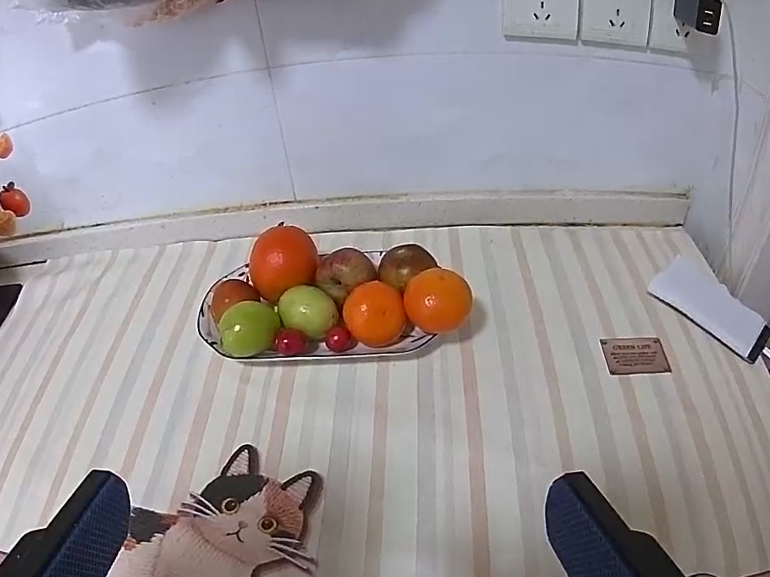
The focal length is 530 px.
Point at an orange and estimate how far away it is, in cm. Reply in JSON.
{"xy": [435, 293], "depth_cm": 48.2}
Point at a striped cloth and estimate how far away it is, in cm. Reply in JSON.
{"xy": [440, 450], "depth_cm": 44.8}
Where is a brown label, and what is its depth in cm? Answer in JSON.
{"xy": [628, 354], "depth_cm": 48.7}
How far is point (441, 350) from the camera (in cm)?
52.9
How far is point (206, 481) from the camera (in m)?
0.45
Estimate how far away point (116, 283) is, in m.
0.68
